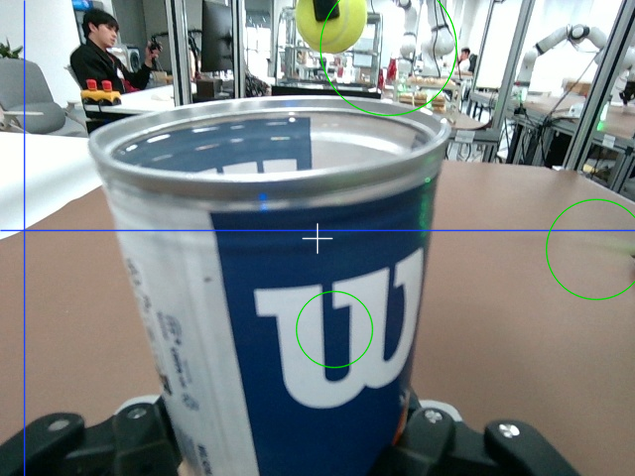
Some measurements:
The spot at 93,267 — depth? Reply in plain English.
I'd estimate 50.2 centimetres.
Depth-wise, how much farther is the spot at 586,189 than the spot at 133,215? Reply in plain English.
It's 90.3 centimetres farther away.
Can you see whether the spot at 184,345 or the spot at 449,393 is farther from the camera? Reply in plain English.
It would be the spot at 449,393.
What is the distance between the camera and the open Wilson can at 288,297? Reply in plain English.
It's 6.5 centimetres away.
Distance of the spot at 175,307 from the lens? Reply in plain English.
It's roughly 6.9 centimetres from the lens.
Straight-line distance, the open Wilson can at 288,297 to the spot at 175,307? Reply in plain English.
It comes to 2.2 centimetres.
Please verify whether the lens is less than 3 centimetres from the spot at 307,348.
no
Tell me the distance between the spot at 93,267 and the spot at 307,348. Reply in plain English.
roughly 52.4 centimetres
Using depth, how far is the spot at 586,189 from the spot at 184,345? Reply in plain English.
It's about 114.7 centimetres.
